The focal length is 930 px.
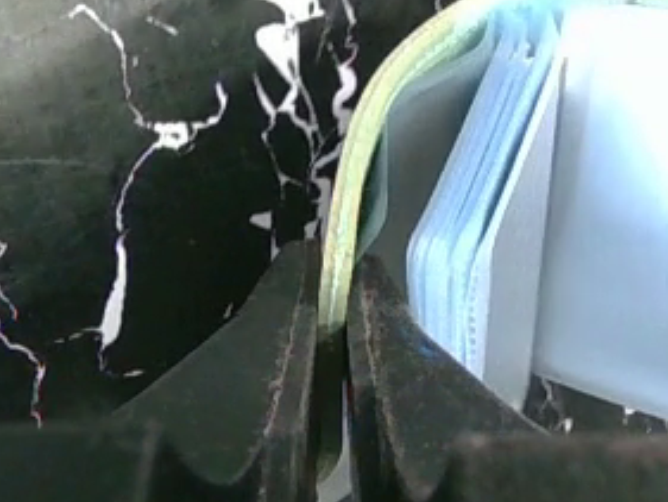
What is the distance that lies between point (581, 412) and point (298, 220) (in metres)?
0.108

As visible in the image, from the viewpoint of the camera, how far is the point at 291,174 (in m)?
0.182

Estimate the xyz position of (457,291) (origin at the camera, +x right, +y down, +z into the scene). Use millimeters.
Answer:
(18, 6, 134)

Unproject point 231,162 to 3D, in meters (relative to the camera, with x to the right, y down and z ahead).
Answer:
(-0.019, -0.017, 0.174)

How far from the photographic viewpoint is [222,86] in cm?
17.0

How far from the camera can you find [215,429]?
0.259ft

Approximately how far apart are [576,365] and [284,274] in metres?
0.097

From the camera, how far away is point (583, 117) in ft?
0.567

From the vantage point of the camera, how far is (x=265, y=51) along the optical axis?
17.3cm

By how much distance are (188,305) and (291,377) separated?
0.083 m

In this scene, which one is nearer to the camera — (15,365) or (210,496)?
(210,496)

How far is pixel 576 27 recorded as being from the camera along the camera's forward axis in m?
0.162

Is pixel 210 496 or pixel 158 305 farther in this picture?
pixel 158 305

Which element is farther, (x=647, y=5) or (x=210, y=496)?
(x=647, y=5)

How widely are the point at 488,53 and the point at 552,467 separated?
13.2 centimetres

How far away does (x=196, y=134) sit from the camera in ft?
0.554

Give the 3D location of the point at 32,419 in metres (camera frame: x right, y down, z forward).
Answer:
(-0.052, 0.029, 0.163)

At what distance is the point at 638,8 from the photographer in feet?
0.530

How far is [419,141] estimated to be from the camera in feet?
0.498

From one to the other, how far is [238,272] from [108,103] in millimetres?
42

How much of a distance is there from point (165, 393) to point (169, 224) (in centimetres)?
8.5
